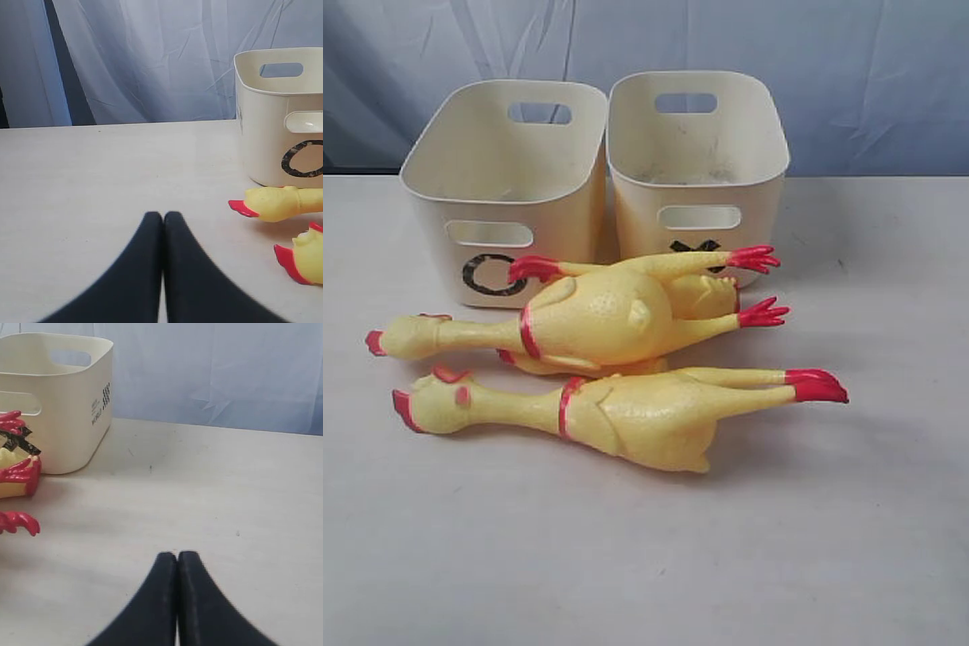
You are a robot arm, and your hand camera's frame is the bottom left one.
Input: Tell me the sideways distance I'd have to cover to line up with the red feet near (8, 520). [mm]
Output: Around 136 mm left.
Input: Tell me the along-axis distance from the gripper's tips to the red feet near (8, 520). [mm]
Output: That'd be 162 mm.
